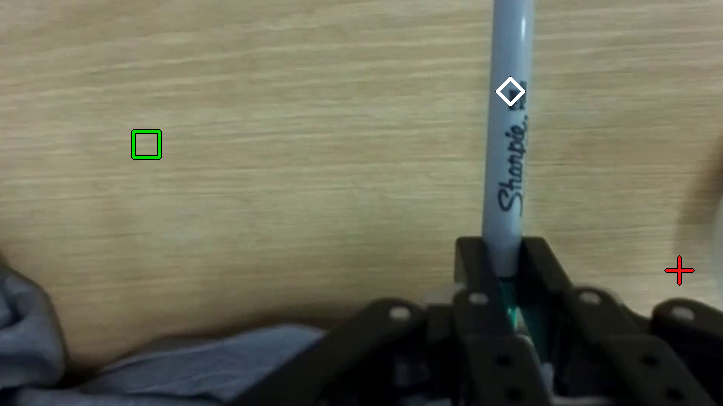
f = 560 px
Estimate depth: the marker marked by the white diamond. about 14.7 centimetres
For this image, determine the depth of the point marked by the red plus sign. about 27.9 centimetres
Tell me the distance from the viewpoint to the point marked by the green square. about 27.0 centimetres
